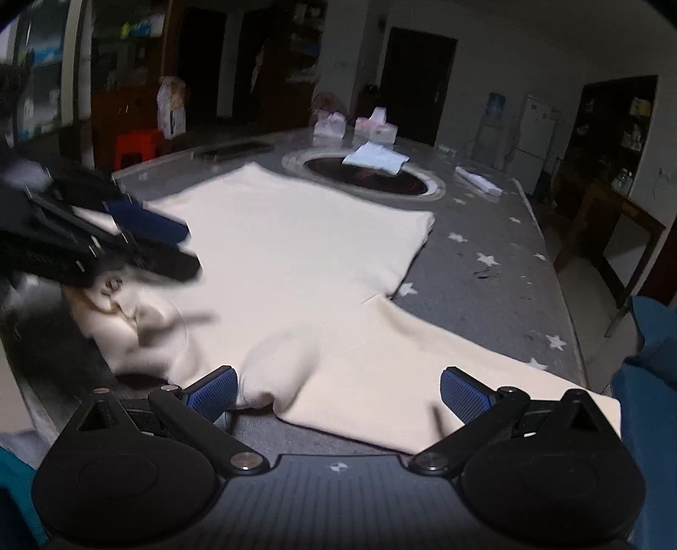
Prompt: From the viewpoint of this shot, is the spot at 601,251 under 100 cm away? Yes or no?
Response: No.

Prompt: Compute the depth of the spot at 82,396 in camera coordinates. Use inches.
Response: Looks like 5.2 in.

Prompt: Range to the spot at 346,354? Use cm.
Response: Its depth is about 19.1 cm.

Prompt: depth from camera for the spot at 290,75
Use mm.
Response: It's roughly 3280 mm from the lens.

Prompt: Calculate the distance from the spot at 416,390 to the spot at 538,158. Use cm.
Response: Close to 469.9 cm.

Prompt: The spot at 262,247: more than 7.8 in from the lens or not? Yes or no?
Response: Yes.

